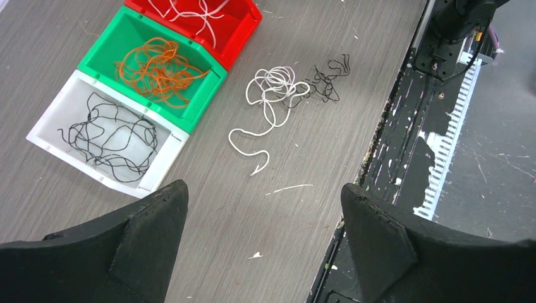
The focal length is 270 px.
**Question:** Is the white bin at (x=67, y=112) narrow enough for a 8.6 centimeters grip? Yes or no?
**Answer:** no

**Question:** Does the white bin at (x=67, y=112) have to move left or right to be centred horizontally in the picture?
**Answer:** right

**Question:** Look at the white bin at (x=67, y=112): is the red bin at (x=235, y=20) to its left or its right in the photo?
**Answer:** right

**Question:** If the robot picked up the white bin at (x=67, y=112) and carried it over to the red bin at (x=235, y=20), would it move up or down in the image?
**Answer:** up

